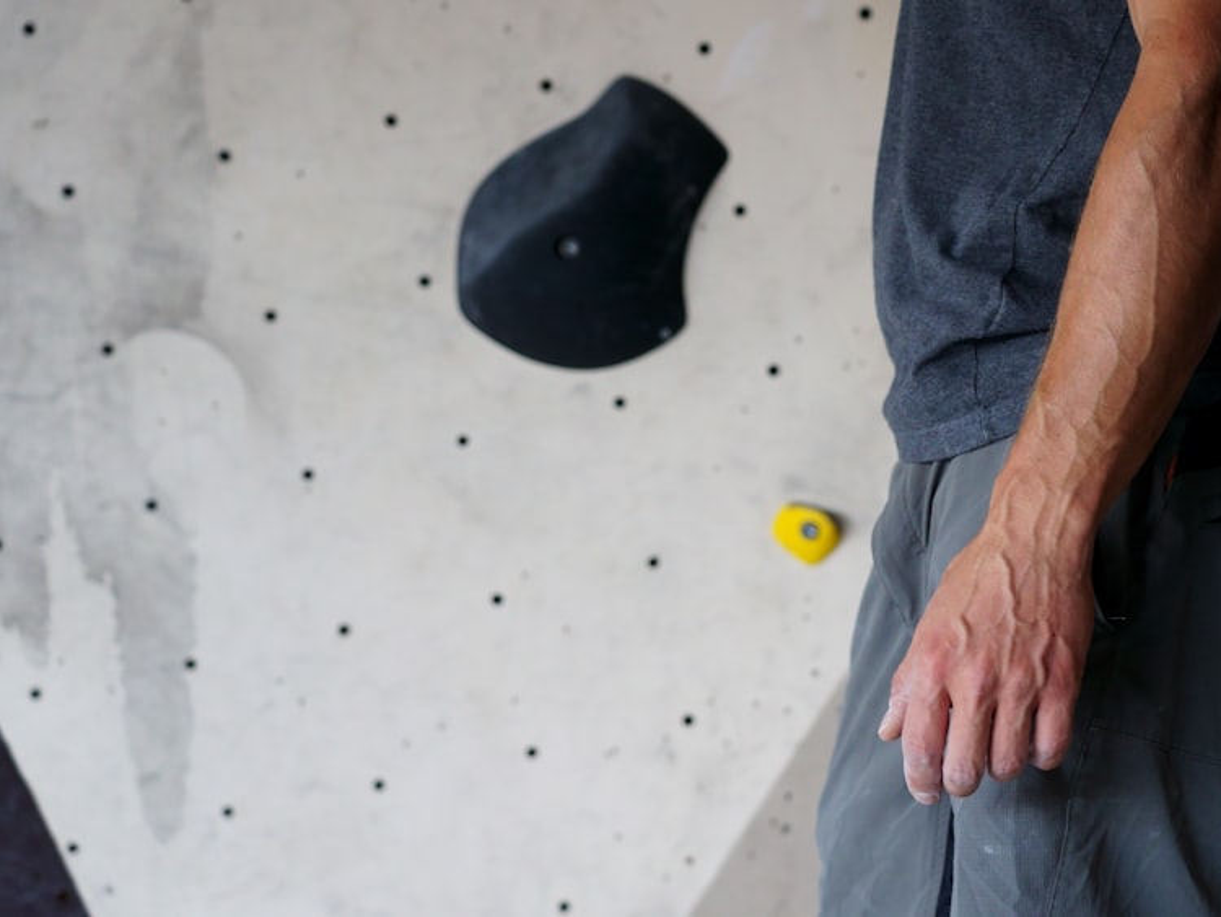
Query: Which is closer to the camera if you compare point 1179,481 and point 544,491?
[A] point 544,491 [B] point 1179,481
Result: [B] point 1179,481
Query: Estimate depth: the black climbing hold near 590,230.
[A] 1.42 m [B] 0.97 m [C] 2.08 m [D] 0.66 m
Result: [C] 2.08 m
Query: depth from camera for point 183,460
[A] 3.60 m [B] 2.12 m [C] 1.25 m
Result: [B] 2.12 m
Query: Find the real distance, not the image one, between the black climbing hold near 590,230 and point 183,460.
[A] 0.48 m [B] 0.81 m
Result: [A] 0.48 m
